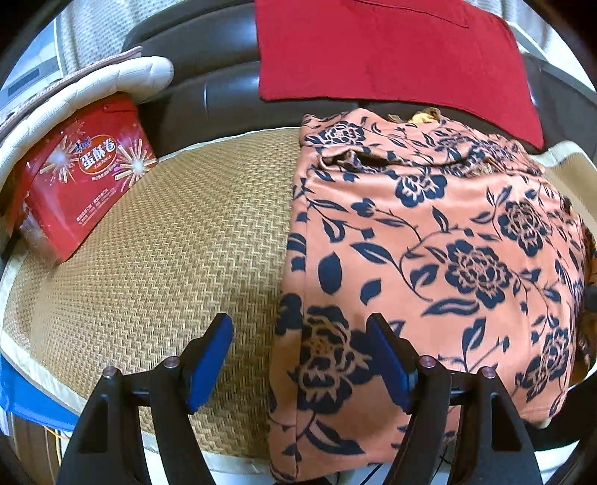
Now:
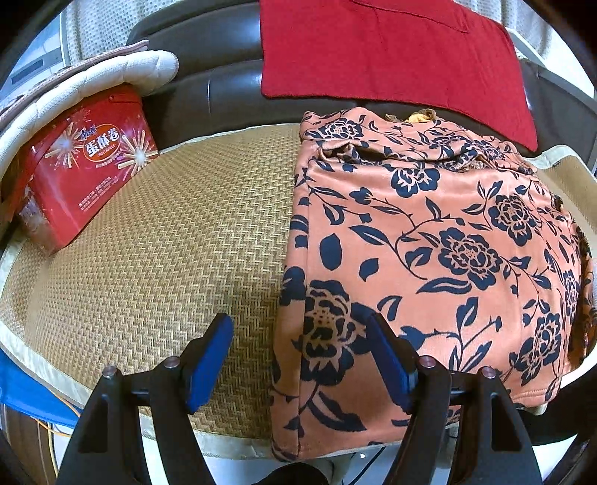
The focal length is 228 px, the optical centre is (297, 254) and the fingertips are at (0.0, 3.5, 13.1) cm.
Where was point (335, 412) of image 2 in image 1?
[333, 438]
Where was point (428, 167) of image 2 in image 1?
[434, 172]
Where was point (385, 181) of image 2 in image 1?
[389, 190]
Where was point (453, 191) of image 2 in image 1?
[461, 198]
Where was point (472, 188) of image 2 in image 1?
[481, 195]
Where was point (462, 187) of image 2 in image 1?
[470, 194]
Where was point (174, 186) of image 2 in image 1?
[171, 198]
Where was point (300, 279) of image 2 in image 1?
[296, 306]
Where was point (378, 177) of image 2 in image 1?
[382, 186]
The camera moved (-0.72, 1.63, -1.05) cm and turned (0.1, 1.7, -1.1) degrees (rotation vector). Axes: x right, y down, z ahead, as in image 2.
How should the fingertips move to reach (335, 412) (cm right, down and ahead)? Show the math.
Match in image 1: (333, 438)
Lens distortion: too large to triangulate
Estimated depth ~ 11.8 cm
Right of the camera ~ 2.4 cm
Down from the camera ~ 10.0 cm
From the fingertips = (right, down, depth) - fingertips = (2.4, 10.0, 11.8) - (0.0, 3.5, 13.1) = (2.4, 6.5, -1.3) cm
Between the fingers? no
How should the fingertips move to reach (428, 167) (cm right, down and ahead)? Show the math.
Match in image 1: (434, 172)
Lens distortion: too large to triangulate
Estimated depth ~ 23.3 cm
Right of the camera ~ 16.2 cm
Down from the camera ~ -10.7 cm
From the fingertips = (right, down, depth) - fingertips = (16.2, -10.7, 23.3) - (0.0, 3.5, 13.1) = (16.2, -14.2, 10.2) cm
Between the fingers? no
